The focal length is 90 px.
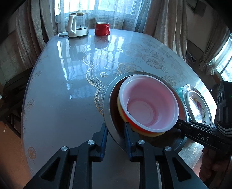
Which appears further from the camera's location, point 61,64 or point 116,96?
point 61,64

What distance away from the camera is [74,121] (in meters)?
0.162

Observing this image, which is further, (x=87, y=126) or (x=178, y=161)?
(x=87, y=126)

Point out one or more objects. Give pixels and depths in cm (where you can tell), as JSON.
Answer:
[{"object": "red mug", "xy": [101, 29], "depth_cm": 38.9}, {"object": "yellow bowl", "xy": [149, 134], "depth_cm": 11.6}, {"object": "glass kettle", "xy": [77, 24]}, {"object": "large steel bowl", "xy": [107, 101], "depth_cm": 13.3}]

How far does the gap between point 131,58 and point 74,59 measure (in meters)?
0.215

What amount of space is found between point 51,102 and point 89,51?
25.3 centimetres

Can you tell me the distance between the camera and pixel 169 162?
0.161 ft

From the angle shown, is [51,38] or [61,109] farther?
[51,38]

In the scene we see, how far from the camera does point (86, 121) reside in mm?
166

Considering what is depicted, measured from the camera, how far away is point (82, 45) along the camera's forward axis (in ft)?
1.107

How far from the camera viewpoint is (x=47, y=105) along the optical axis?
0.165 metres

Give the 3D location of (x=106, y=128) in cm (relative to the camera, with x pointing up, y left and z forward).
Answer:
(-3.5, 1.1, 11.1)

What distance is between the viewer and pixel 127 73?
0.178 meters

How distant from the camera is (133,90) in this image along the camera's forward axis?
173mm

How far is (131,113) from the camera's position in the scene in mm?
178

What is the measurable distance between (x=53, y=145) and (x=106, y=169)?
0.356 feet

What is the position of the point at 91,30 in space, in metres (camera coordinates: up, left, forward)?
(0.537, 0.178, 0.501)

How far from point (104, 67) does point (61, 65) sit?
14.9 cm
